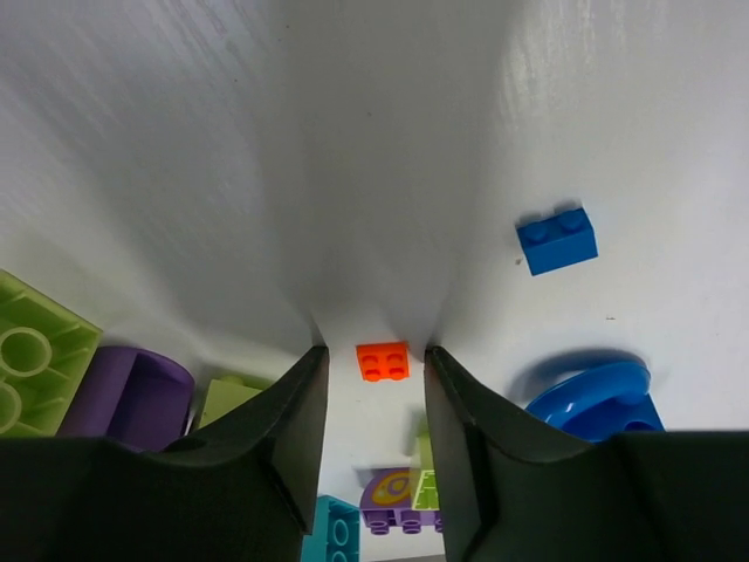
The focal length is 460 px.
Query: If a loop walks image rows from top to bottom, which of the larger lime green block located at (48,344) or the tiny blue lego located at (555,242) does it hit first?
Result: the tiny blue lego
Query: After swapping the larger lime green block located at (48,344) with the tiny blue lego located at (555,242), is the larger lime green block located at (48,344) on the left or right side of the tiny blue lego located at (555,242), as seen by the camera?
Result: right
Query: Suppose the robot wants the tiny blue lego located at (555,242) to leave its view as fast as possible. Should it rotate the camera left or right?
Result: left
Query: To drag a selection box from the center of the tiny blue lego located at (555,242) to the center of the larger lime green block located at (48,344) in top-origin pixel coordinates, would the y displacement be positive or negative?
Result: positive
